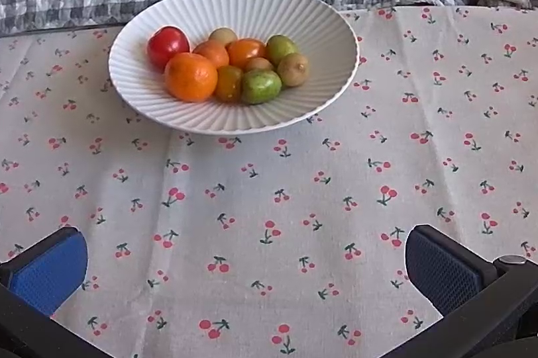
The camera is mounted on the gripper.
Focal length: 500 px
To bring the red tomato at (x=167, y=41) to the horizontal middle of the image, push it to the right.
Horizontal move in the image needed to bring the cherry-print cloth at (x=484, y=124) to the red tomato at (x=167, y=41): left.
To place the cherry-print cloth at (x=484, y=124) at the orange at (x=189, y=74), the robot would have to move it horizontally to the left in the image.
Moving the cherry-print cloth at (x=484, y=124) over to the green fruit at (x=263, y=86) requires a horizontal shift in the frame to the left.
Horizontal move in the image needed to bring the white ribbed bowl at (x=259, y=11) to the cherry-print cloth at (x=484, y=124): right.
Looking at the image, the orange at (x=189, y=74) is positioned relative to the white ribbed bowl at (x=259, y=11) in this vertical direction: down.
